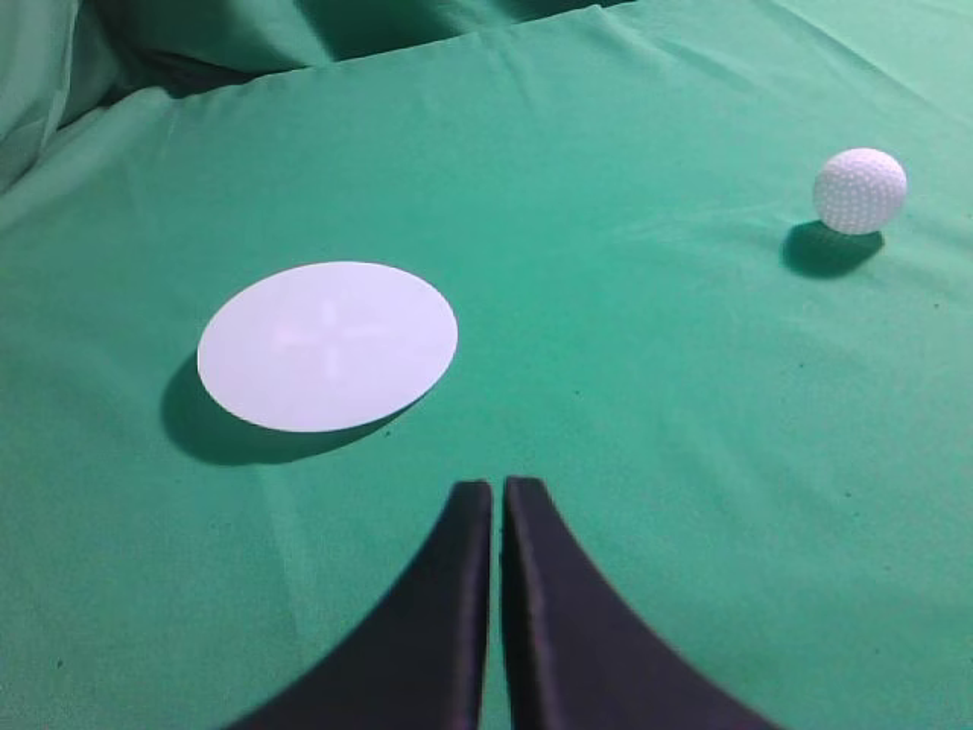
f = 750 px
fingertip distance (the plate at [327, 347]) - 9 inches
lateral correction for the ball at [859, 192] - right
the ball at [859, 192] ahead of fingertips along the gripper's pointing direction - 10 inches
Own-frame vertical end effector shift toward the ball at [859, 192] - up
